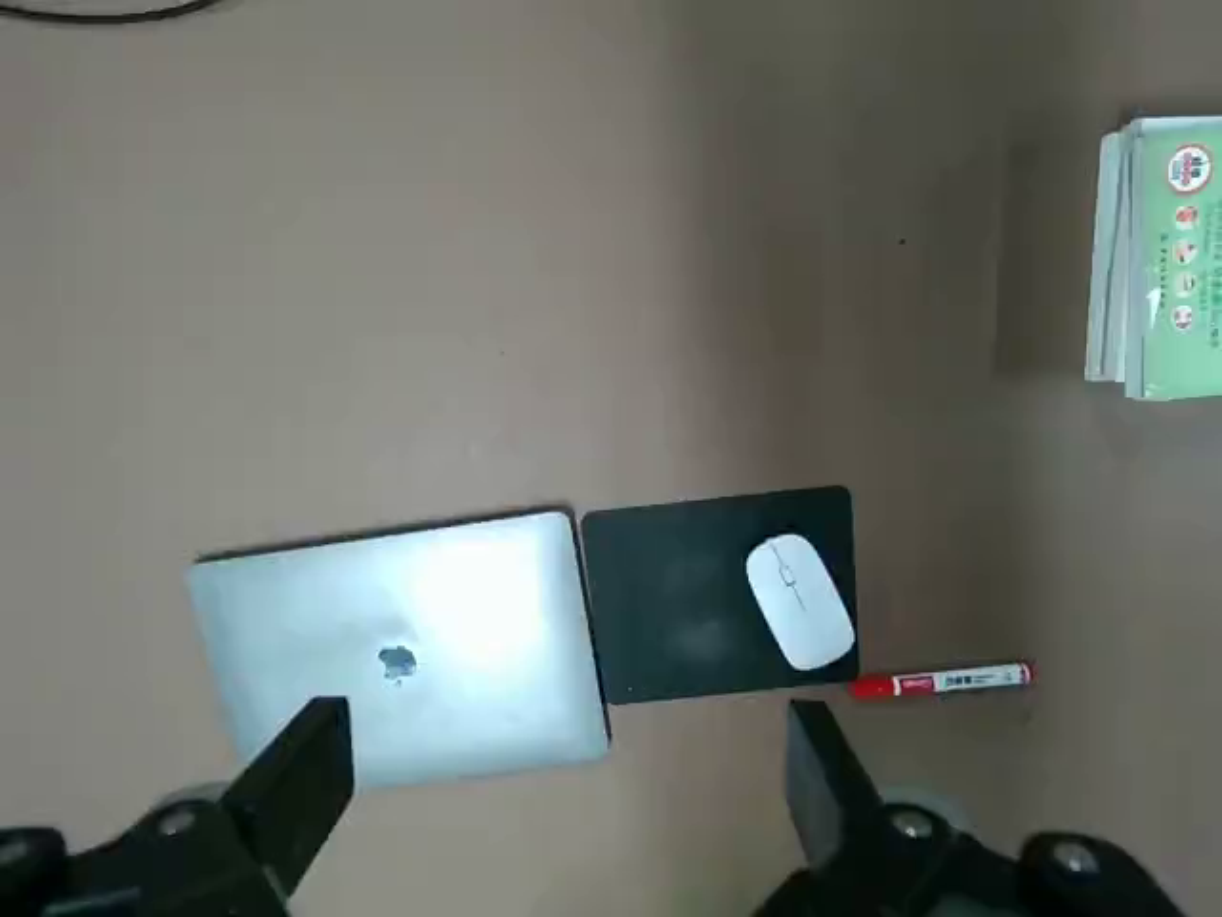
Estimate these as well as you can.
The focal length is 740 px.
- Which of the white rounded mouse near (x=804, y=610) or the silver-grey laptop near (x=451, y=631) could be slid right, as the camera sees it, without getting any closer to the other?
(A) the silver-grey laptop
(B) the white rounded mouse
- B
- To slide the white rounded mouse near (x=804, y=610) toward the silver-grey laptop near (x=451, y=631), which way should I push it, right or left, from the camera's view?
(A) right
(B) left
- B
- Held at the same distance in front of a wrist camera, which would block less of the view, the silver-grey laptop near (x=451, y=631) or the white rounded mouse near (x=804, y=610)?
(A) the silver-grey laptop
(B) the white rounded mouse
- B
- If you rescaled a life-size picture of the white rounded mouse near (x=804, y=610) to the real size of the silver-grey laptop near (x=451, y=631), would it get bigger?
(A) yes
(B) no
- A
